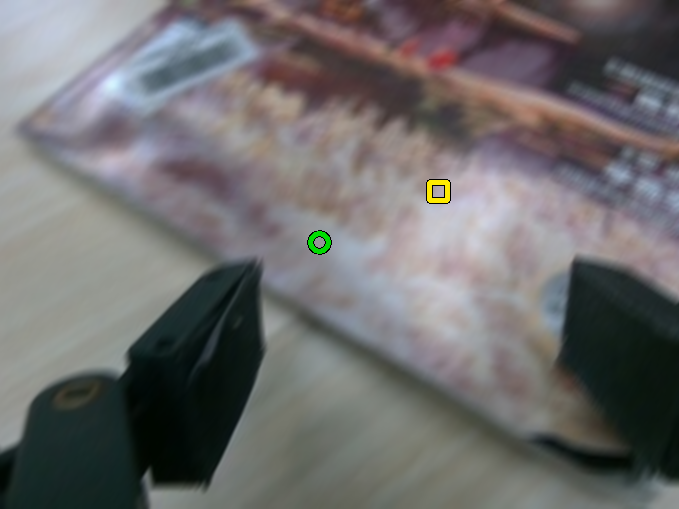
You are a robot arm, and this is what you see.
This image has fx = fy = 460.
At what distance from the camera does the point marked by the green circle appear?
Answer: Roughly 0.131 m
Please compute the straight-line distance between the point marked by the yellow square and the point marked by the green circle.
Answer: Roughly 0.038 m
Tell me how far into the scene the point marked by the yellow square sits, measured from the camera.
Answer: Roughly 0.133 m
